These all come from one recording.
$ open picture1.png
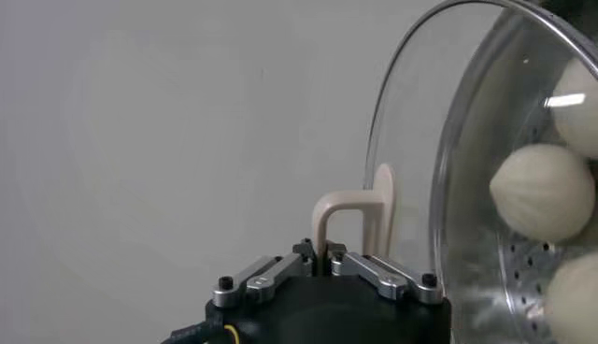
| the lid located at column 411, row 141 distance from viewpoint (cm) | 49.0 |
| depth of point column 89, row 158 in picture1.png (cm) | 52.7 |
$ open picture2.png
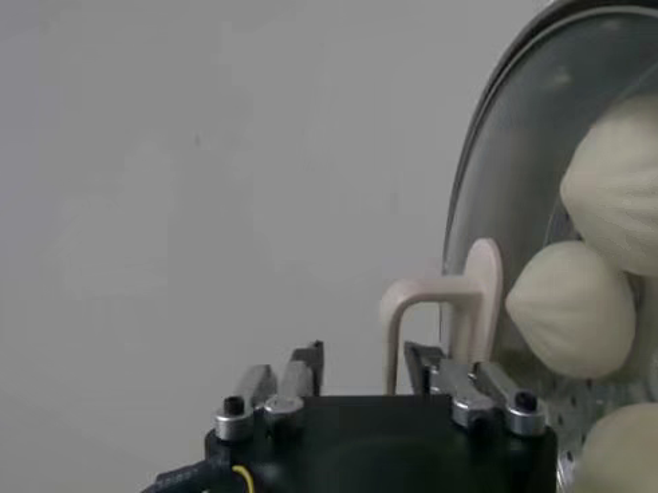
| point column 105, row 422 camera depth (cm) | 50.8 |
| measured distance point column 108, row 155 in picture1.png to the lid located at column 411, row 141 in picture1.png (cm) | 51.1 |
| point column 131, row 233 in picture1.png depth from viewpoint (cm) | 53.3 |
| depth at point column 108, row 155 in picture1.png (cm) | 52.6 |
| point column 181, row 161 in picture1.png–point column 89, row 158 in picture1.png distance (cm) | 16.4 |
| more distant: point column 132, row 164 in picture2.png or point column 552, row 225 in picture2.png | point column 132, row 164 in picture2.png |
